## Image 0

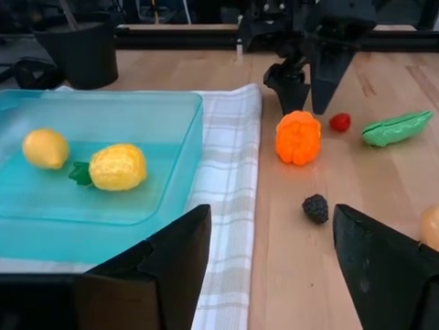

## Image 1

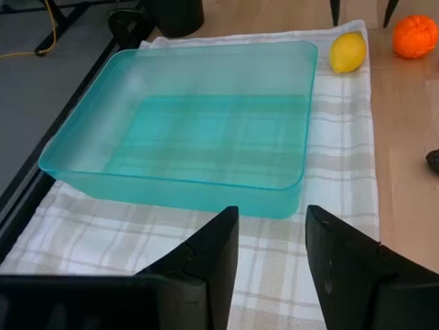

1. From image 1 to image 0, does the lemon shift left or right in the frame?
Left
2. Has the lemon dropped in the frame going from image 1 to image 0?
Yes
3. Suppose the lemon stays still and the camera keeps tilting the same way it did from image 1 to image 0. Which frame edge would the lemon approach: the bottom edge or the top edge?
The bottom edge
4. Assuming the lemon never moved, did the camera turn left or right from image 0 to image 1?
Left
